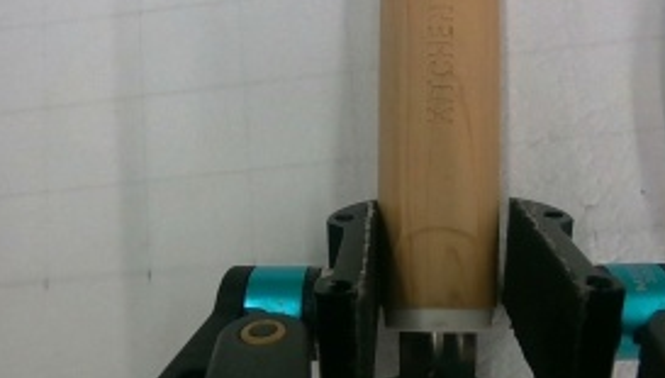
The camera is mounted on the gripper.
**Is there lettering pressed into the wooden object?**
Yes, there is lettering pressed into the wood.

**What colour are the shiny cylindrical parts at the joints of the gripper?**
Teal blue

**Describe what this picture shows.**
A black gripper with teal parts has its two jaws on either side of a wooden handle with a metal band, above a pale surface marked with faint lines.

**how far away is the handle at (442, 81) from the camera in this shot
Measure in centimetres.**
9.3 centimeters.

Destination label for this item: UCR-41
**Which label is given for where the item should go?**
The item should go to UCR-41.

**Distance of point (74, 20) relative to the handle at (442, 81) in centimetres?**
9.5 centimeters.

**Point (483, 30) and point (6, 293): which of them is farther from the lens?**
Point (6, 293).

